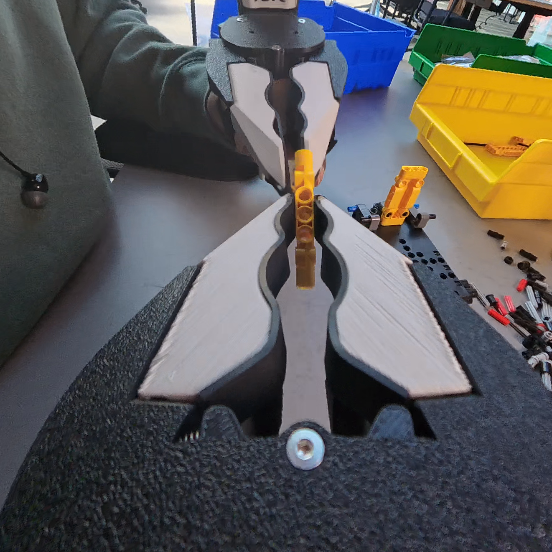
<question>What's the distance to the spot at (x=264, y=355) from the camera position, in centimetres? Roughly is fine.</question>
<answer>7 centimetres</answer>
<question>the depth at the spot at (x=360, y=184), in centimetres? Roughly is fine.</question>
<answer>37 centimetres</answer>
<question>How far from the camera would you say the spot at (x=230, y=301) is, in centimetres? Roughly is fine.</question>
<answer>9 centimetres</answer>
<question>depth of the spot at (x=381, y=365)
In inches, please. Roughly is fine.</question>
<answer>3 inches</answer>
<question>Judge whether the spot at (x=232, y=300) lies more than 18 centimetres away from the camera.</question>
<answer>no</answer>
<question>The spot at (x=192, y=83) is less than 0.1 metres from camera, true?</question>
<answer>no</answer>
